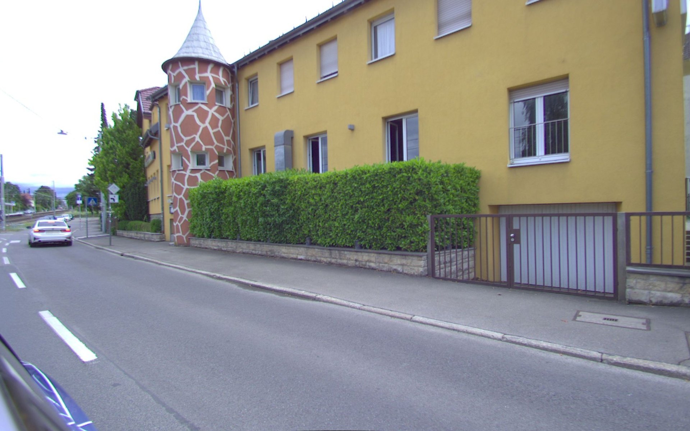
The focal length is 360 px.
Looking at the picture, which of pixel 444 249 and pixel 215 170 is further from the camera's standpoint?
pixel 215 170

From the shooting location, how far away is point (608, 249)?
27.0 feet

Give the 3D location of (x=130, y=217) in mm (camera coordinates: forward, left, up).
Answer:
(25209, 14728, -237)

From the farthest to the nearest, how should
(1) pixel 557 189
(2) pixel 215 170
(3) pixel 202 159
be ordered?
(3) pixel 202 159, (2) pixel 215 170, (1) pixel 557 189

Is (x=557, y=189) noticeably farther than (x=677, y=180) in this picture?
Yes

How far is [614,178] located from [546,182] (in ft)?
4.22

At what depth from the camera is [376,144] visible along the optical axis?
11.9m

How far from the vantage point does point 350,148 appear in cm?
1258

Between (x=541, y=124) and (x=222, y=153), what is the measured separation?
12974 millimetres

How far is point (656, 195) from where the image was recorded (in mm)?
7196

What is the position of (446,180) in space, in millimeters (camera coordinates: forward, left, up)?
(8143, -2429, 757)

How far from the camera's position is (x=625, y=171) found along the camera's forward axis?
755cm

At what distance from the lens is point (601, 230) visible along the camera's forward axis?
831 centimetres

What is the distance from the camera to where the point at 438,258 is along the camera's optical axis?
8063 millimetres

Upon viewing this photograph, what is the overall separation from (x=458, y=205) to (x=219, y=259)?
7989mm

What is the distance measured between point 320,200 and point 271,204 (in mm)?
2134

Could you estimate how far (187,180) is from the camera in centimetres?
1602

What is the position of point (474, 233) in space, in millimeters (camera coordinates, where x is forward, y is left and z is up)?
(9416, -3530, -489)

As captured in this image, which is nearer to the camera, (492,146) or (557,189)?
(557,189)

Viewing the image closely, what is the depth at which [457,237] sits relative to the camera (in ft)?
29.3

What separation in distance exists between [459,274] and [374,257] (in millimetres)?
2063

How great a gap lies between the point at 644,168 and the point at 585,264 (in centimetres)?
242

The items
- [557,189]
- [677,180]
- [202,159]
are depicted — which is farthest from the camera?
[202,159]
